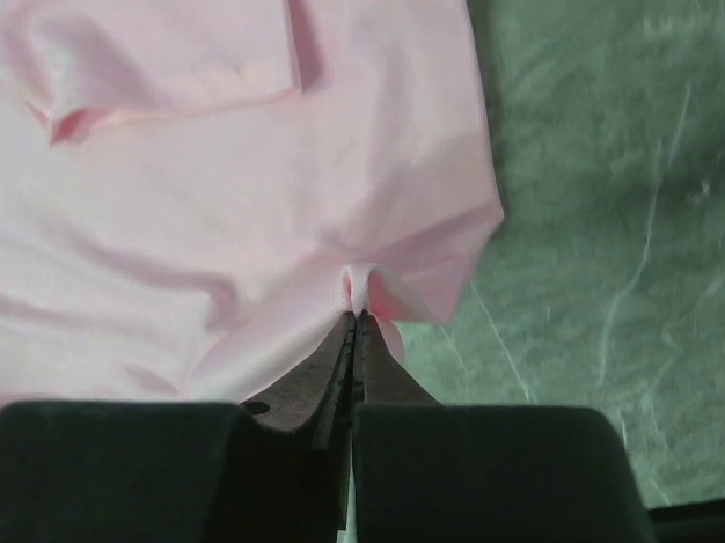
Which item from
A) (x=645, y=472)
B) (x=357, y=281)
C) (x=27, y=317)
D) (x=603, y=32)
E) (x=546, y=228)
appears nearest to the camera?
(x=357, y=281)

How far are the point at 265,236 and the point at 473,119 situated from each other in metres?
0.114

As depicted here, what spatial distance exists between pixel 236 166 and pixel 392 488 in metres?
0.214

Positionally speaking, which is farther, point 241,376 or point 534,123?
point 241,376

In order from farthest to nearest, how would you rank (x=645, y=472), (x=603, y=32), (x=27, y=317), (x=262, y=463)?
(x=27, y=317), (x=645, y=472), (x=603, y=32), (x=262, y=463)

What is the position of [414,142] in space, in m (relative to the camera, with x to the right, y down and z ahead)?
(0.023, -0.056, 0.197)

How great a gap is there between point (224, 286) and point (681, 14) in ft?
0.763

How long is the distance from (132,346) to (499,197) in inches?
9.10

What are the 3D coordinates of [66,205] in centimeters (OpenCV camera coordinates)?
(-16.6, -3.7, 25.7)

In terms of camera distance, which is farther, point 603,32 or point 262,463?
point 603,32

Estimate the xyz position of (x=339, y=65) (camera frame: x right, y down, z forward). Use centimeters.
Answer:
(-1.0, -8.9, 19.5)

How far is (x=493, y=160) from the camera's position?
19.2cm

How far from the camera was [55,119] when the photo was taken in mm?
239

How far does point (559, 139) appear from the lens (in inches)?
7.19

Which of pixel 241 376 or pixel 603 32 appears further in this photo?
pixel 241 376

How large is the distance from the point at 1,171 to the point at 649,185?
33.1 centimetres

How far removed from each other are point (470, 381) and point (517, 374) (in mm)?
23

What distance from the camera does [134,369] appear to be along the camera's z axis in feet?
0.944

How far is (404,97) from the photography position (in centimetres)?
19.2

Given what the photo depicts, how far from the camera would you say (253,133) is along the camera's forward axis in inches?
8.49

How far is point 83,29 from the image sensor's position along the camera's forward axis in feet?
0.721

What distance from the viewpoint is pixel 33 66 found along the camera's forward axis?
0.766 feet

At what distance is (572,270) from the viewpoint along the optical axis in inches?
7.81
